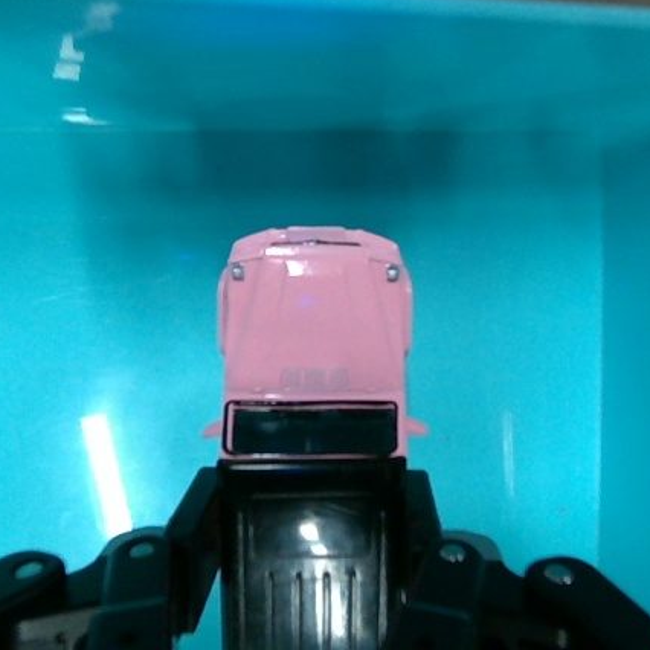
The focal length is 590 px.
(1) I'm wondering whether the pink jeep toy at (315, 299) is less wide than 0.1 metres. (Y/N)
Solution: Y
